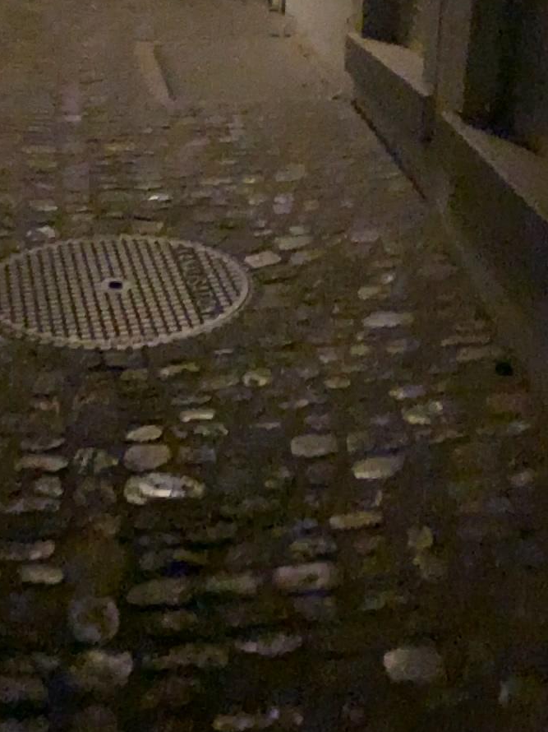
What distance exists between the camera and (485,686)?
191 centimetres

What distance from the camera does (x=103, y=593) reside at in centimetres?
211

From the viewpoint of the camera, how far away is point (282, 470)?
2467 mm

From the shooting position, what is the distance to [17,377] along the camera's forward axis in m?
2.80

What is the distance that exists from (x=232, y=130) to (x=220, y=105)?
0.30 m

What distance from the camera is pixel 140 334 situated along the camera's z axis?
303 centimetres

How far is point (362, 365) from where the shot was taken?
2.87 metres

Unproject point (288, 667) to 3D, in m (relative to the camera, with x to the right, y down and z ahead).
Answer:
(0.02, 0.45, 1.95)

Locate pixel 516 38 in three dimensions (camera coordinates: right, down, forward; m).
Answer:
(0.59, -0.79, 3.17)

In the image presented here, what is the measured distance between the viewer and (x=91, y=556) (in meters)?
2.20

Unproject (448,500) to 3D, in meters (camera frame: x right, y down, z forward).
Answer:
(0.31, 0.24, 2.36)

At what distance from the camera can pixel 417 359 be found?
2.88 m

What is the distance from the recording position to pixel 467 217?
3.41 metres
